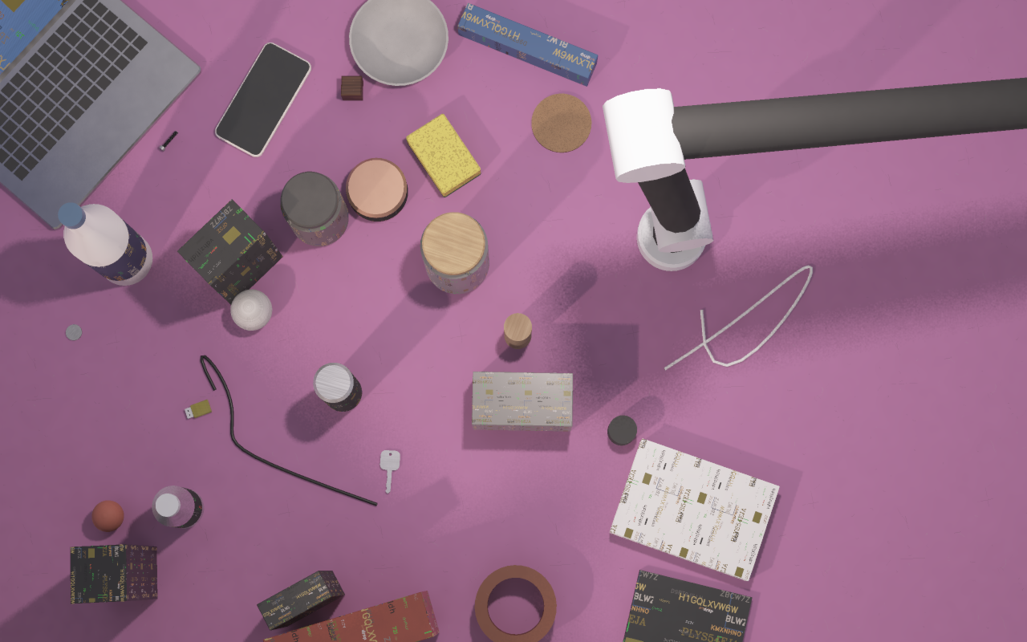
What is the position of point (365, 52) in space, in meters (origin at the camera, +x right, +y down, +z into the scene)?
(-0.209, -0.380, 2.438)

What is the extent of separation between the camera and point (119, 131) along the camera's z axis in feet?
7.94

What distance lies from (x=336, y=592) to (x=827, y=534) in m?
0.67

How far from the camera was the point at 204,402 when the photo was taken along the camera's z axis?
237.1 centimetres

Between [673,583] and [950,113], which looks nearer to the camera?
[950,113]

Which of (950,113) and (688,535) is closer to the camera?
(950,113)

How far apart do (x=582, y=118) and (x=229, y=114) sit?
0.50m

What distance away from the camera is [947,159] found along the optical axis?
7.957 ft

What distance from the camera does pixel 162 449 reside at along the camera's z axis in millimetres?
2368

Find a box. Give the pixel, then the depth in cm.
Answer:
[230,252], 223.3 cm

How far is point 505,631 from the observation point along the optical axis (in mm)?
2332

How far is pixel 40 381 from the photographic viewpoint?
238.3cm

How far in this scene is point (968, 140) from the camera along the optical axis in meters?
2.43

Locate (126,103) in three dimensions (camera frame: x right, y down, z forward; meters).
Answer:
(-0.545, -0.306, 2.427)

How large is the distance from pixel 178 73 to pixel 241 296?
0.34 meters

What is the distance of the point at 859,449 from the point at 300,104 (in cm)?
91.8

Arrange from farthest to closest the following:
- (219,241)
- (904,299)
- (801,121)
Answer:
(904,299) → (219,241) → (801,121)

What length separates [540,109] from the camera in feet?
7.98
